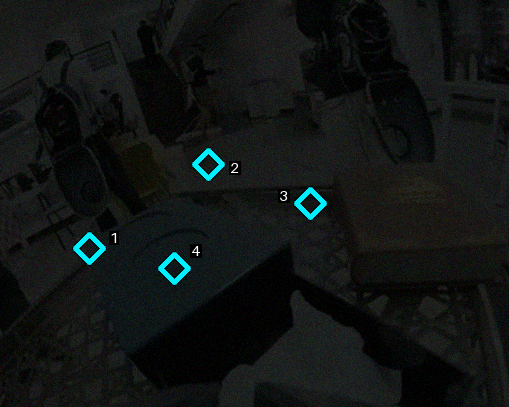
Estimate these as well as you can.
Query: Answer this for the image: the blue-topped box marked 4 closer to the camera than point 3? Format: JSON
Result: {"answer": true}
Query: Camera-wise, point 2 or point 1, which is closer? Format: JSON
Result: {"answer": "point 1"}
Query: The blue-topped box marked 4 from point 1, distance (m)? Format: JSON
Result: {"answer_m": 0.16}
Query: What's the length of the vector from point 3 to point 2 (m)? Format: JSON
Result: {"answer_m": 3.43}
